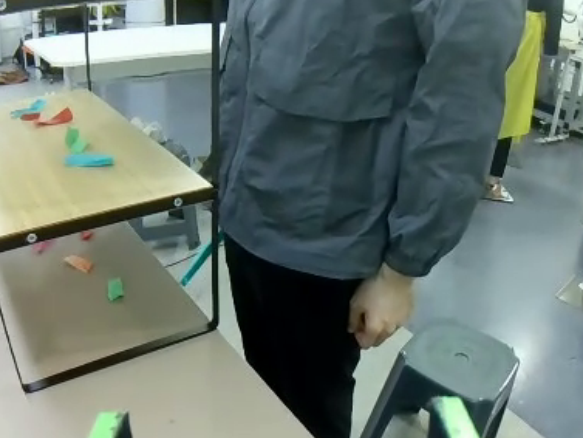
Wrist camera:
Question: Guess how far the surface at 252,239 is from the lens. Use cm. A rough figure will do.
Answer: 75 cm.

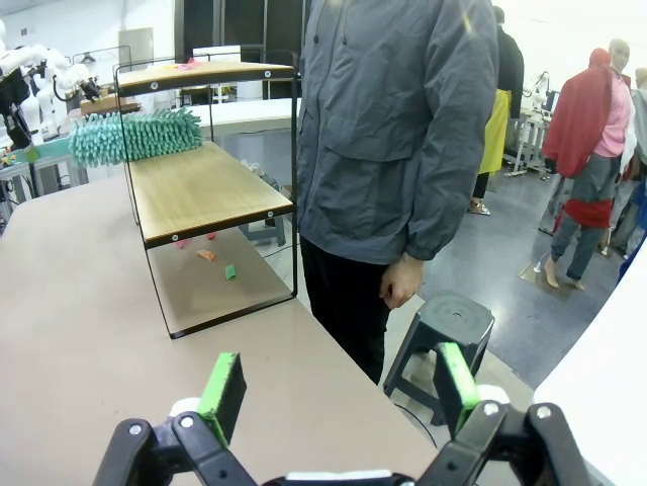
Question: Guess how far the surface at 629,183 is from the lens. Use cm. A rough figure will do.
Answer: 208 cm.

